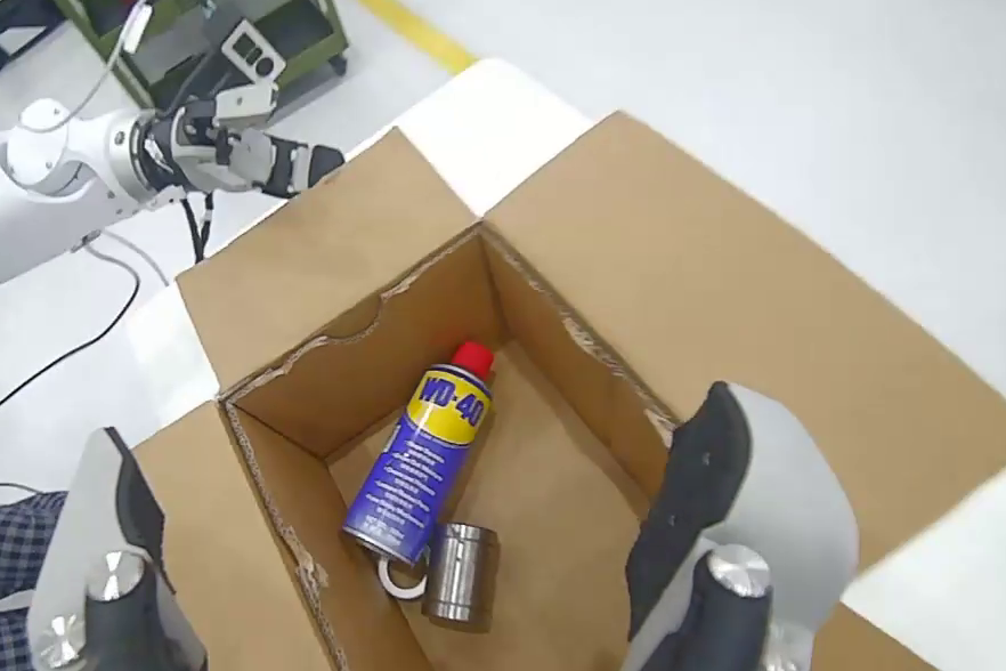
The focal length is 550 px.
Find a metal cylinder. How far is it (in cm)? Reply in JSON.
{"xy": [464, 554], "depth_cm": 40.7}
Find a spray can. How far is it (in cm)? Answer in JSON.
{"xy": [394, 516], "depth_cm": 41.9}
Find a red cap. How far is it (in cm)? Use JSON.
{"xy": [475, 356], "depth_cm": 47.1}
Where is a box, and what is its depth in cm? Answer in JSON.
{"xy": [626, 281], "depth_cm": 32.4}
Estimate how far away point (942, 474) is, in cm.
23.1
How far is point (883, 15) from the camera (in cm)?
135.2
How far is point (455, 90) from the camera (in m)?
0.678
